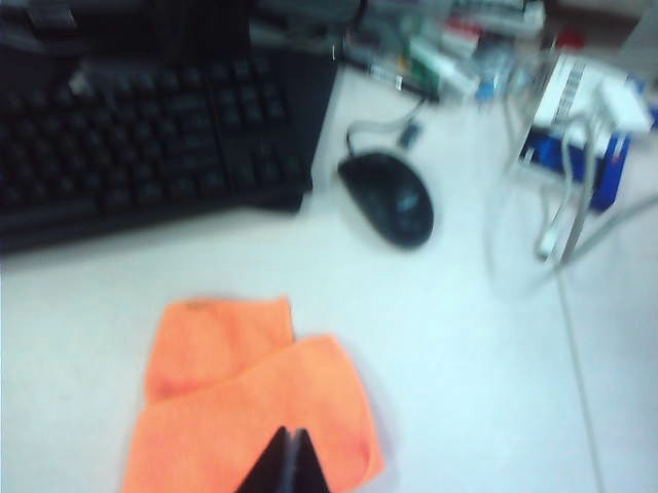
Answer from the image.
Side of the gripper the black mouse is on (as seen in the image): right
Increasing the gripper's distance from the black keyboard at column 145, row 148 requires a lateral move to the right.
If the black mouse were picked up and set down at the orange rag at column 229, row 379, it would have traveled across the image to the left.
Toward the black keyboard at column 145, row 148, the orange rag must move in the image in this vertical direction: up.
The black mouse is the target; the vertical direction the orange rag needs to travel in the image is up.
